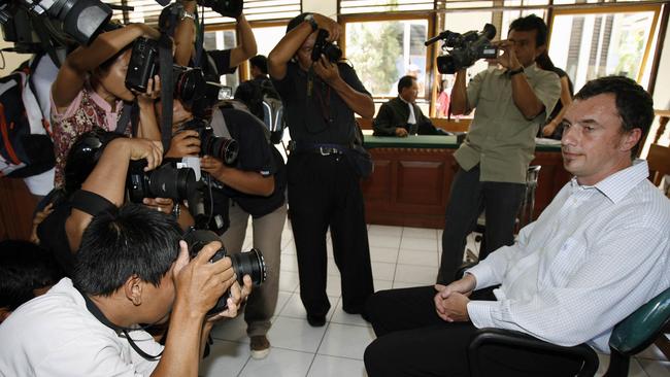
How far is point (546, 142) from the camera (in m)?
3.465
